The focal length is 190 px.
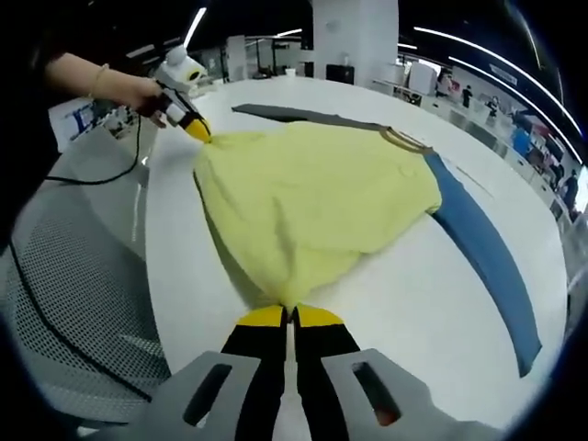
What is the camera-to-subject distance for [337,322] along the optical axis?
0.272ft

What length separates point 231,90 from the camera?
948 millimetres

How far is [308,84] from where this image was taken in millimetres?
932

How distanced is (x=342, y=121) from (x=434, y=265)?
38.8 cm

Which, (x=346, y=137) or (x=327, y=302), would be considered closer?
(x=327, y=302)

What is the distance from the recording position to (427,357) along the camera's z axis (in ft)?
0.317

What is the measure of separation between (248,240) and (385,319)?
5.39 inches

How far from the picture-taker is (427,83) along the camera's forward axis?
4.551ft

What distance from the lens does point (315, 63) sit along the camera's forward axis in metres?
2.551

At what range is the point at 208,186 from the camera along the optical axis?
23.6cm

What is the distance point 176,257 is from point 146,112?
29.5 cm

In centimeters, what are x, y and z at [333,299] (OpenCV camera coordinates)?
(3.5, 6.3, 14.3)

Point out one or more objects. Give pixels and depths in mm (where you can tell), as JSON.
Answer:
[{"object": "shirt", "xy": [312, 193], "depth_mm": 220}, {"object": "blue sleeve", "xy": [482, 248]}, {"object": "white column", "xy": [354, 37]}, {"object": "black cable", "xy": [30, 294]}]

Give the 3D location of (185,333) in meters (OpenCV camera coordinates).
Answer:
(-0.086, 0.092, 0.123)

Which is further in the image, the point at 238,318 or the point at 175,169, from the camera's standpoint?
the point at 175,169

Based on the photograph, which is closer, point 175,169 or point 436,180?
point 436,180

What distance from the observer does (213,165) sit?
0.258m

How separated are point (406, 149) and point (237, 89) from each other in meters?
1.046
